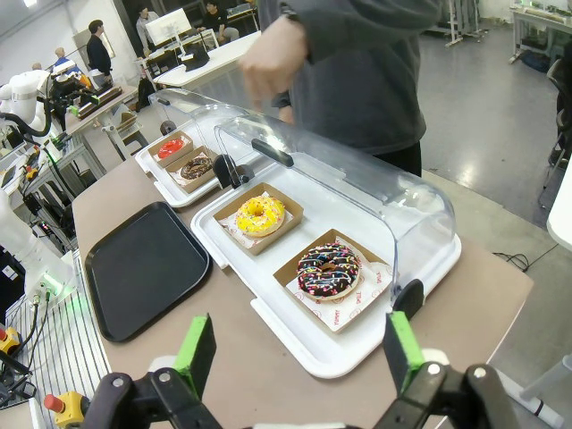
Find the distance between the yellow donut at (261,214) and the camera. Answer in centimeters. 60.4 centimeters.
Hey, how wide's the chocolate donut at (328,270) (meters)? 0.088 meters.
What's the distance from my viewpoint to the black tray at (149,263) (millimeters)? 636 millimeters.
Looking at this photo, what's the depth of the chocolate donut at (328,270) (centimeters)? 45.6 centimeters.
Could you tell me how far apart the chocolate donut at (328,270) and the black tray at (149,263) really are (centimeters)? 39.3 centimeters.
